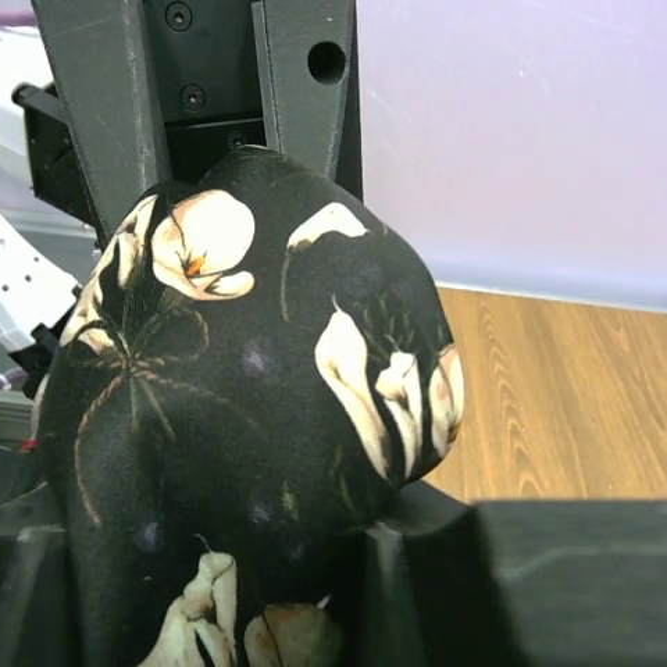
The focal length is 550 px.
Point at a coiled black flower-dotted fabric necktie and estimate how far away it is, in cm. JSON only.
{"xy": [249, 389], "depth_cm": 7.1}
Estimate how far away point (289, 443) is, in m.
0.070
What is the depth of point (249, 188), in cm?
8.5
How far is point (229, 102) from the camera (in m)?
0.134
